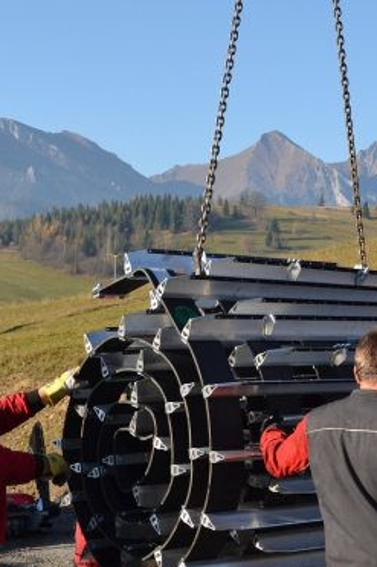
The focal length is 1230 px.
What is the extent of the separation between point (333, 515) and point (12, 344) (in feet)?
88.9

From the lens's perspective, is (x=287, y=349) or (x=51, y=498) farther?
(x=51, y=498)

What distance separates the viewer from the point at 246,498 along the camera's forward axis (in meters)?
6.39

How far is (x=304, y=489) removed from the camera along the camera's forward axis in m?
6.18

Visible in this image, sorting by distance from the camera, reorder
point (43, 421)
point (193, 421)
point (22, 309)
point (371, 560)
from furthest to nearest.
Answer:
point (22, 309) > point (43, 421) > point (193, 421) > point (371, 560)

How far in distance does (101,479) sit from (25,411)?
783 mm

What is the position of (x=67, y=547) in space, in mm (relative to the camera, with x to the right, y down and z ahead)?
(-1377, 3002, 13888)

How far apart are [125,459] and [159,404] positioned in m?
0.72

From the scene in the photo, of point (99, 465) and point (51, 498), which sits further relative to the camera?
point (51, 498)

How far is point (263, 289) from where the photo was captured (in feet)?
22.3

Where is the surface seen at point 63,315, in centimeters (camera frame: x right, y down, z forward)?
(-435, 112, 4306)

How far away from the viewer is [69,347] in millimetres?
28424

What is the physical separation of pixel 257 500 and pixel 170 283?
1.22 metres

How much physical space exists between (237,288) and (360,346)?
55.6 inches

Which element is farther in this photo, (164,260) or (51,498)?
(51,498)

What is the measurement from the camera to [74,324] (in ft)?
122

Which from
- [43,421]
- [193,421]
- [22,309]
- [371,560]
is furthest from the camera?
[22,309]

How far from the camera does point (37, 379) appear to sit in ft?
85.7

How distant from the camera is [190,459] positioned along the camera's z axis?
6.14 meters

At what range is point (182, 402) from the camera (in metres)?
6.35

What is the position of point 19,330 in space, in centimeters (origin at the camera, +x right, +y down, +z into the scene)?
(-529, 148, 3865)

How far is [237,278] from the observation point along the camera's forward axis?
265 inches

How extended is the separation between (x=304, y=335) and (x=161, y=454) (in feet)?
3.77
